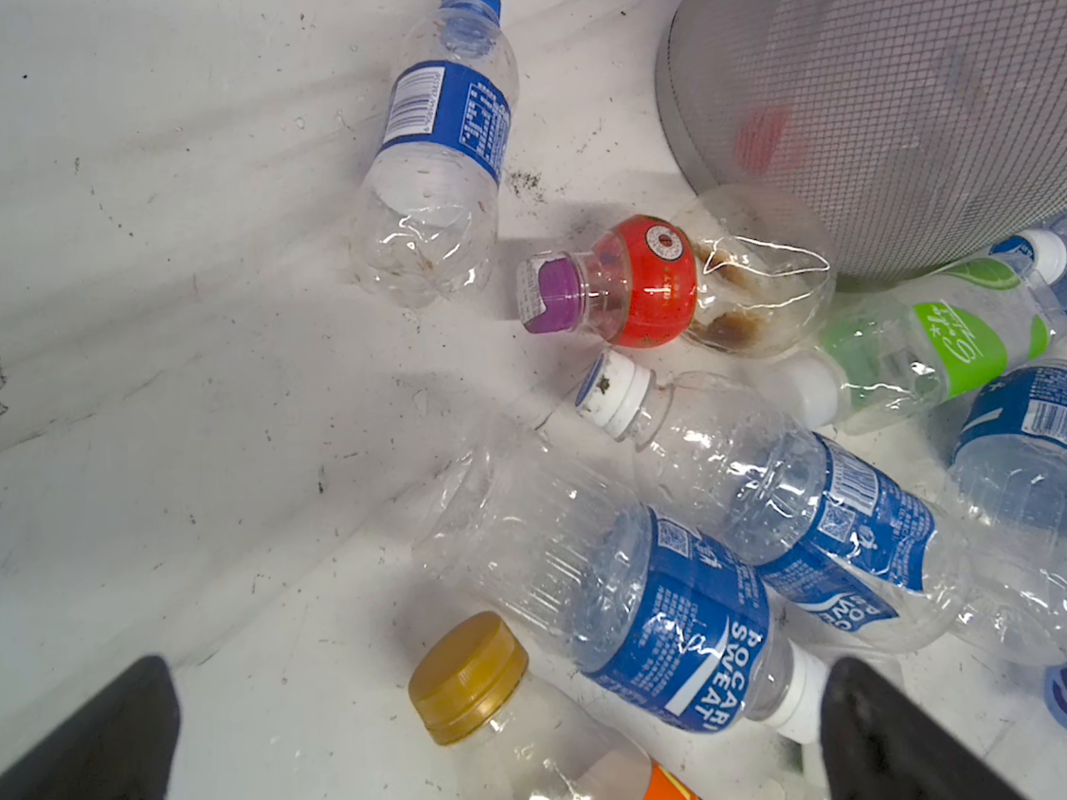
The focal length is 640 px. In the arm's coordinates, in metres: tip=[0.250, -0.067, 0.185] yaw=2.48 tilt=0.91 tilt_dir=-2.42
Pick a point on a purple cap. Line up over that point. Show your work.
Purple cap: pixel (551, 300)
Going straight down, the gripper lands at: (395, 663)
Error right in the image ≈ 0.053 m
Error up in the image ≈ 0.130 m
Image right, in the arm's axes = (cos(yaw), sin(yaw)) = (cos(2.48), sin(2.48)) = (-0.789, 0.614)
Image up, in the arm's axes = (-sin(yaw), cos(yaw)) = (-0.614, -0.789)
Move = error right · image right + error up · image up = 0.053 · (-0.789, 0.614) + 0.130 · (-0.614, -0.789) = (-0.122, -0.070) m
New position = tip + move = (0.250, -0.067) + (-0.122, -0.070) = (0.128, -0.137) m
Length of the move = √((-0.122)² + (-0.070)²) = 0.141 m
Already lined up (within 0.02 m)? 0.141 ≥ 0.02, so no
